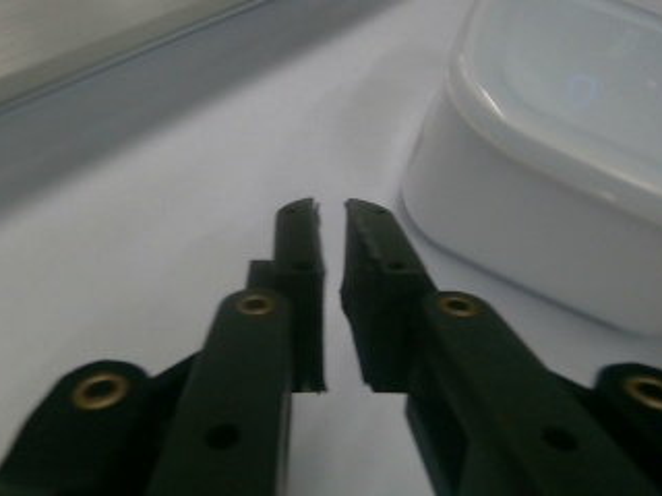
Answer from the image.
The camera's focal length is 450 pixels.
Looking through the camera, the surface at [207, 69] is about 210 mm away.
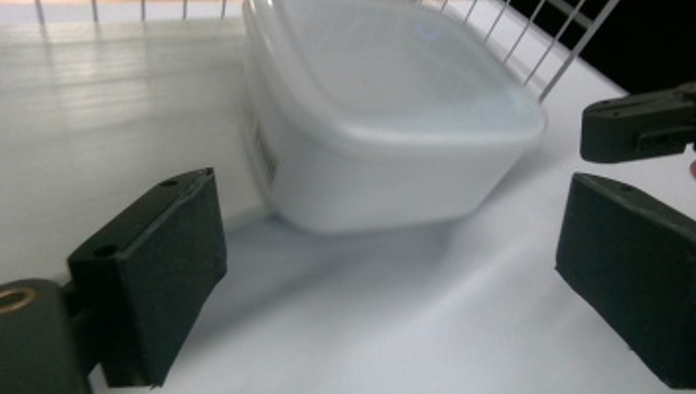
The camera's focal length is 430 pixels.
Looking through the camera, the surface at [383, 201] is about 188 mm away.
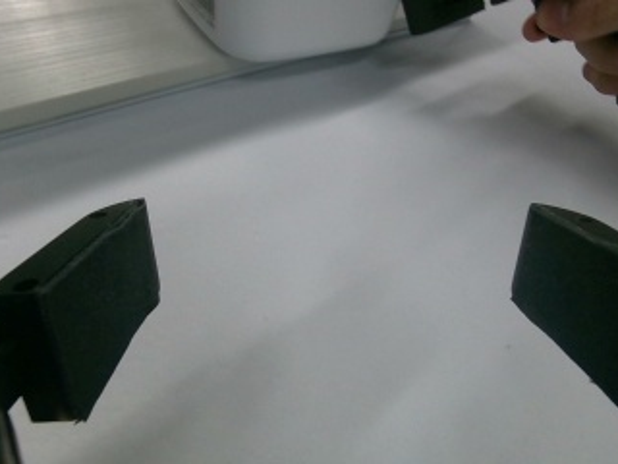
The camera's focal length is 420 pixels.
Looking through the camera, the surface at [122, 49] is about 217 mm away.
